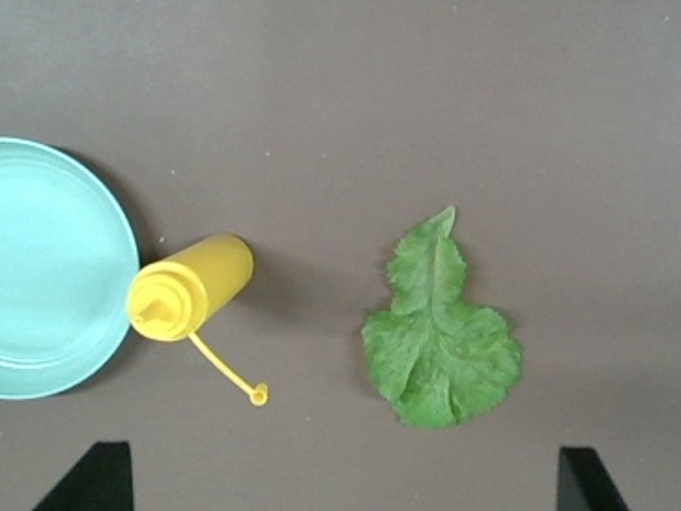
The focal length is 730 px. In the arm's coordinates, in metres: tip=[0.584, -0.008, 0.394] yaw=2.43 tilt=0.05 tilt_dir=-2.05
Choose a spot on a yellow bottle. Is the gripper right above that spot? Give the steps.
Yellow bottle: at (184, 289)
Spot straight below the gripper: (386, 242)
Offset right in the image ~ -0.112 m
Offset up in the image ~ -0.006 m
Image right, in the arm's axes = (cos(yaw), sin(yaw)) = (cos(2.43), sin(2.43)) = (-0.757, 0.653)
Image up, in the arm's axes = (-sin(yaw), cos(yaw)) = (-0.653, -0.757)
Move = offset right * image right + offset up * image up = -0.112 * (-0.757, 0.653) + (-0.006) * (-0.653, -0.757) = (0.089, -0.069) m
Goal = tip + move = (0.584, -0.008) + (0.089, -0.069) = (0.673, -0.077) m
Length of the move = sqrt(0.089**2 + (-0.069)**2) = 0.113 m
Lined up (within 0.02 m)? 0.113 >= 0.02, so no
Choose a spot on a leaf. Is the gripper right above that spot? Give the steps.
Leaf: at (442, 354)
Spot straight below the gripper: (386, 242)
Offset right in the image ~ 0.041 m
Offset up in the image ~ -0.086 m
Image right, in the arm's axes = (cos(yaw), sin(yaw)) = (cos(2.43), sin(2.43)) = (-0.757, 0.653)
Image up, in the arm's axes = (-sin(yaw), cos(yaw)) = (-0.653, -0.757)
Move = offset right * image right + offset up * image up = 0.041 * (-0.757, 0.653) + (-0.086) * (-0.653, -0.757) = (0.025, 0.092) m
Goal = tip + move = (0.584, -0.008) + (0.025, 0.092) = (0.609, 0.084) m
Length of the move = sqrt(0.025**2 + 0.092**2) = 0.095 m
Lined up (within 0.02 m)? 0.095 >= 0.02, so no
